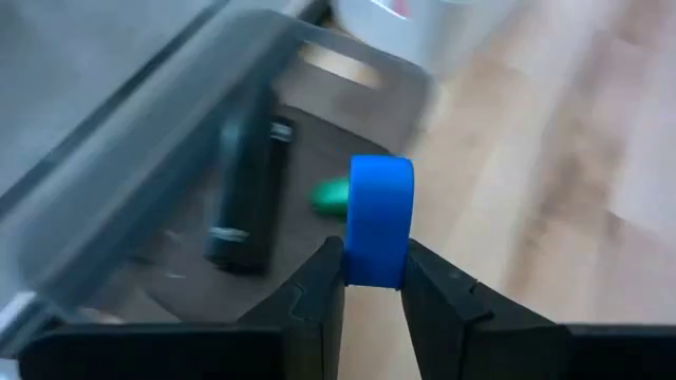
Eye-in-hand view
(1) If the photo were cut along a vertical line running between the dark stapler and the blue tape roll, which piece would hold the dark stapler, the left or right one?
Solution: Left.
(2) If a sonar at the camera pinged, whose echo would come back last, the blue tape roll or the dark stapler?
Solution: The dark stapler.
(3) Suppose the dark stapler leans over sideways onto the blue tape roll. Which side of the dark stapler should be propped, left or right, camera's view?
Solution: Right.
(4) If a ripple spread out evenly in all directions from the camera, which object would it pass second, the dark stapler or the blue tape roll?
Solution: The dark stapler.
